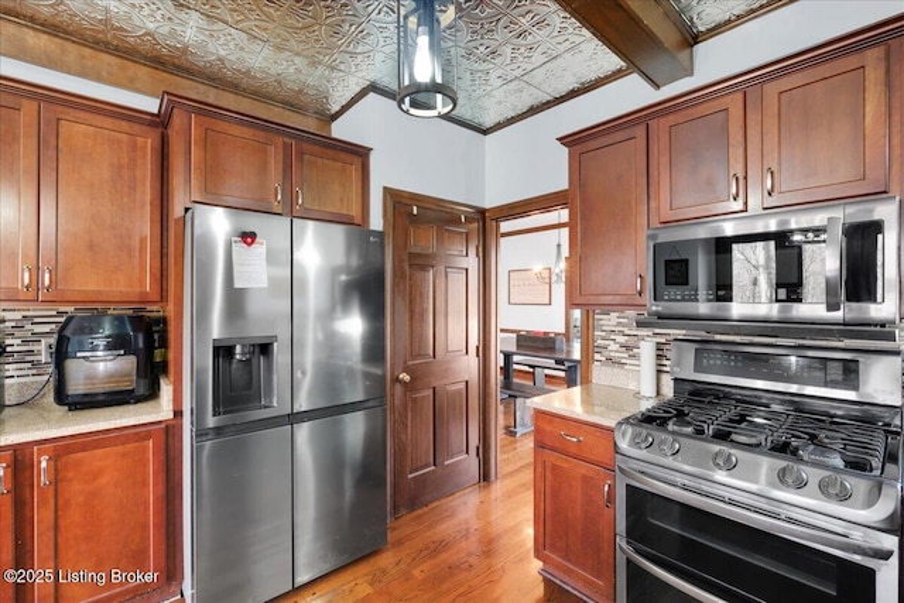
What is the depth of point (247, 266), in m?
1.96
